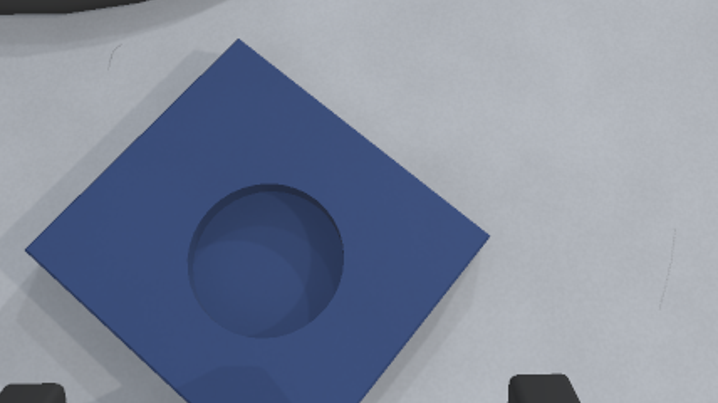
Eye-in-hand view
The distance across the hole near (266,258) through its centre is 3 cm.
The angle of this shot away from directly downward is 16 deg.
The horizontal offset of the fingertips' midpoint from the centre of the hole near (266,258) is 3 cm.
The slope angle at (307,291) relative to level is 0 deg.
